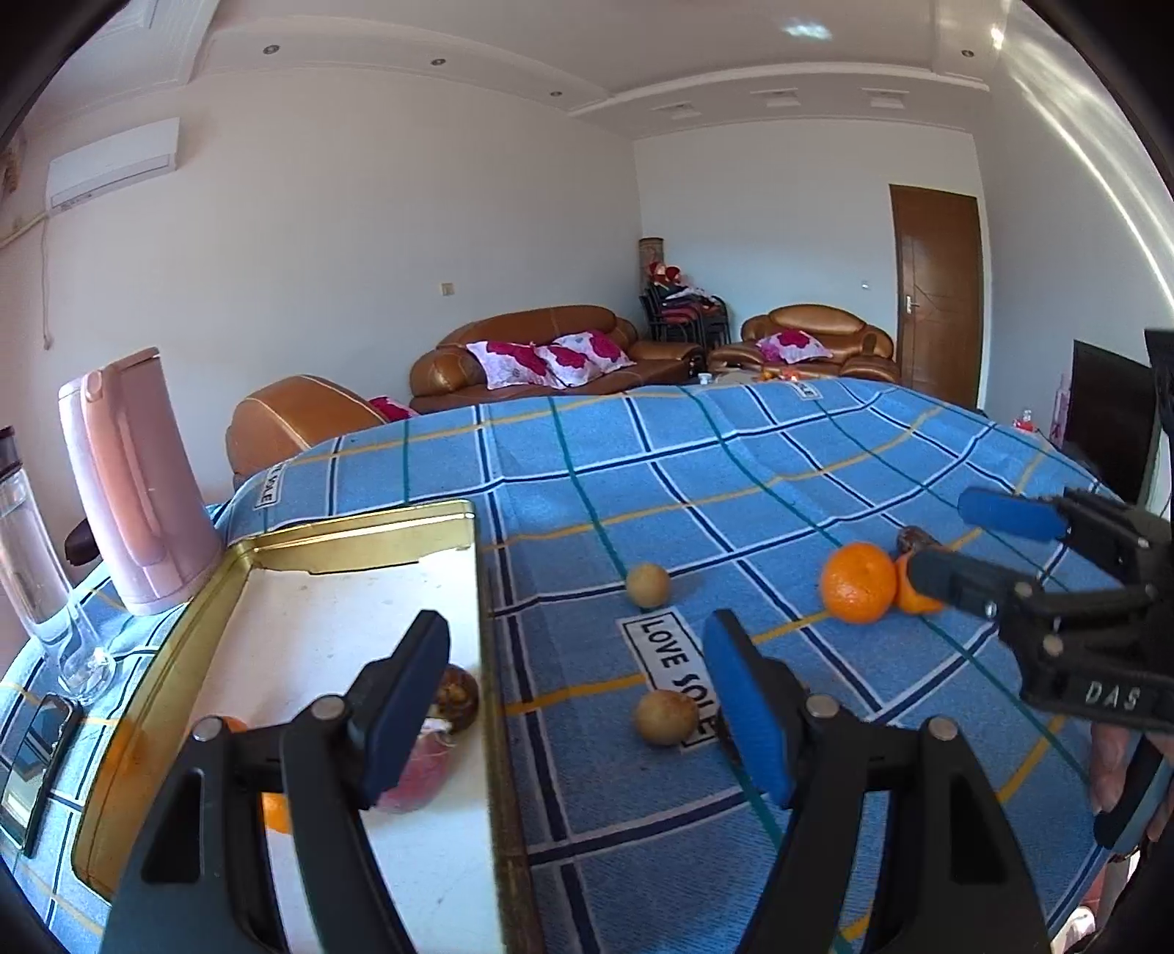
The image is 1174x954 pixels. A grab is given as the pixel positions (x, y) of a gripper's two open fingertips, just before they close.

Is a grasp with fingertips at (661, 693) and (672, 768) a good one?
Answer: Yes

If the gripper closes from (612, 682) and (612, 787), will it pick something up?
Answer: No

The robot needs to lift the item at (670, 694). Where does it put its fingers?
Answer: [[662, 680], [673, 784]]

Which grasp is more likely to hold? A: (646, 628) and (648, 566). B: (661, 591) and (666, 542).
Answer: A

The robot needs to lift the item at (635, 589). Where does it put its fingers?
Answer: [[597, 598], [700, 589]]

